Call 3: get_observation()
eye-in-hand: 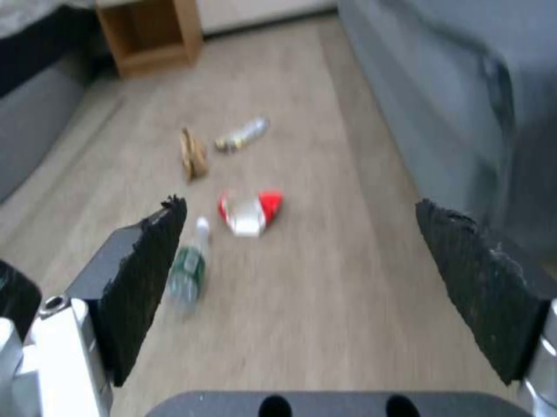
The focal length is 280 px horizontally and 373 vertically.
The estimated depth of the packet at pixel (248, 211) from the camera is 25.6 inches.
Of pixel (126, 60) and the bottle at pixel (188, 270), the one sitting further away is pixel (126, 60).
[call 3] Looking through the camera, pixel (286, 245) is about 24.6 inches away.
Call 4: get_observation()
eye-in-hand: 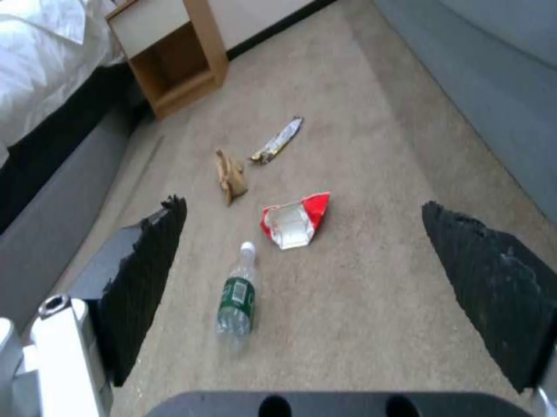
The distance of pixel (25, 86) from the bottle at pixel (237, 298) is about 38.6 inches.
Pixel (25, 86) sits 36.8 inches from the camera.
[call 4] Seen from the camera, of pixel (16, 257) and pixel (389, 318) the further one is pixel (16, 257).
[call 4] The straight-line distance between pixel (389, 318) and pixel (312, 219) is 8.3 inches.
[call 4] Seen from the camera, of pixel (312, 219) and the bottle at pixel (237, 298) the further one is pixel (312, 219).
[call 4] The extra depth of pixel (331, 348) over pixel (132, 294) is 14.5 inches.
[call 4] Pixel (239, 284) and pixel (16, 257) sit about 30.6 inches from each other.
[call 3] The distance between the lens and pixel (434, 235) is 4.3 inches.
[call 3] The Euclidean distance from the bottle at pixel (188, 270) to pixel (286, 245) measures 8.2 inches.
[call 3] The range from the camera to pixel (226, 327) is 20.6 inches.
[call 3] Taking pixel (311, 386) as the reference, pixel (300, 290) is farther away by 4.3 inches.
